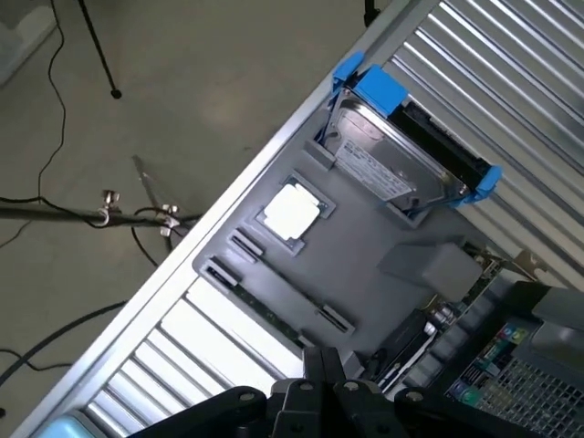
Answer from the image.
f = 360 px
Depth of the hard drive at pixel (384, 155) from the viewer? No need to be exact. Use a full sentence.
The camera sees the hard drive at pixel (384, 155) at a depth of 242 mm.
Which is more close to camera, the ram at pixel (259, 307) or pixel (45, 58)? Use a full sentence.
From the camera's viewpoint, the closer of the ram at pixel (259, 307) and pixel (45, 58) is the ram at pixel (259, 307).
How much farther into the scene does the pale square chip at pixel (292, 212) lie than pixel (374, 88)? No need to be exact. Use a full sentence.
The front-to-back separation from pixel (374, 88) back to the pale square chip at pixel (292, 212) is 138 mm.
